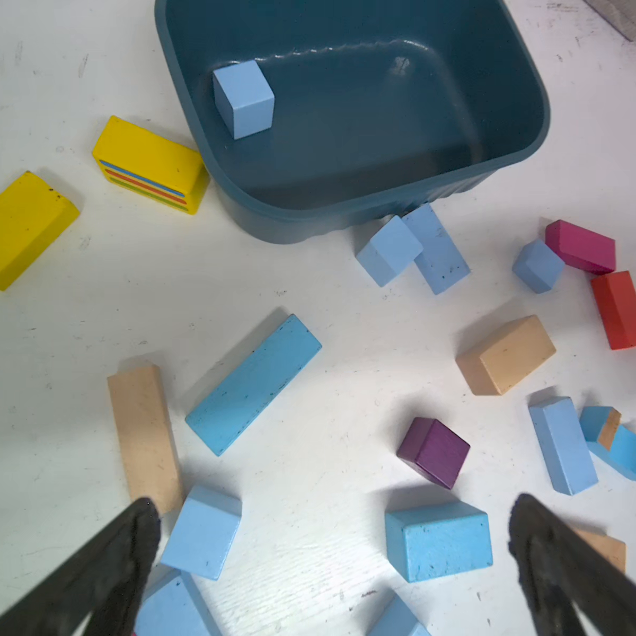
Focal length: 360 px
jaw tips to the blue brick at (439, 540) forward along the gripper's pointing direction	69 mm.
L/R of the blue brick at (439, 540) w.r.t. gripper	Right.
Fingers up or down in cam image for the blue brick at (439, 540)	Down.
